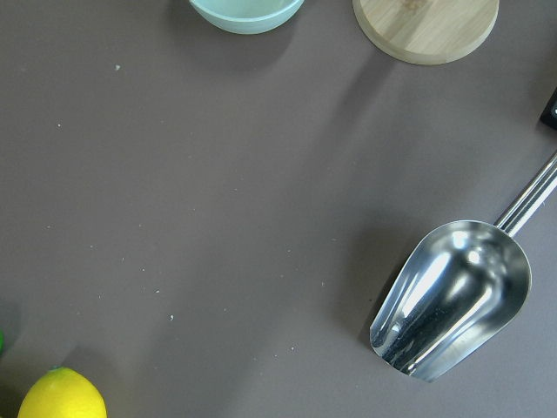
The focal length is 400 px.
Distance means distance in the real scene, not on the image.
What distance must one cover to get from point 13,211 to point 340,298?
32.4cm

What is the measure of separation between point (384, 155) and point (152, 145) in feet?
0.748

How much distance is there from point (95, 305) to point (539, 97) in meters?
0.476

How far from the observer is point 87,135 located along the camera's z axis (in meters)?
0.400

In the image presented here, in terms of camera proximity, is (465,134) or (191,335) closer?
(191,335)

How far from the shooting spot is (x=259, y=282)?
1.227 ft

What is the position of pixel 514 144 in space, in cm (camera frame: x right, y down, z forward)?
(23.1, -6.1, 39.4)

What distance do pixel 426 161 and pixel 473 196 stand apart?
55 millimetres

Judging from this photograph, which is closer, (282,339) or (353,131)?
(282,339)

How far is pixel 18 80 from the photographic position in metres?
0.412

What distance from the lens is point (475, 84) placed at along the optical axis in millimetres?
406

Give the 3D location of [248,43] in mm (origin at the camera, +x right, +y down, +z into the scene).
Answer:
(-32, -170, 416)

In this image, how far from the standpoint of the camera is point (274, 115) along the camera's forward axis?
1.319 feet

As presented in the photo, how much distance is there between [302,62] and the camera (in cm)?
41.2

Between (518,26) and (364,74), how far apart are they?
171 millimetres

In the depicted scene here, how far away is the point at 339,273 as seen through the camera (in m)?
0.375

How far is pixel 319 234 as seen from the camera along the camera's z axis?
38.1cm

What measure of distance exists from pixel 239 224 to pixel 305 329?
11.5cm

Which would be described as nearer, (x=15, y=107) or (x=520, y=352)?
(x=520, y=352)

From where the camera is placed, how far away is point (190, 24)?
1.379ft

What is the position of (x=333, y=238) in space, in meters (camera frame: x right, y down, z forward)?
(0.051, 0.029, 0.380)
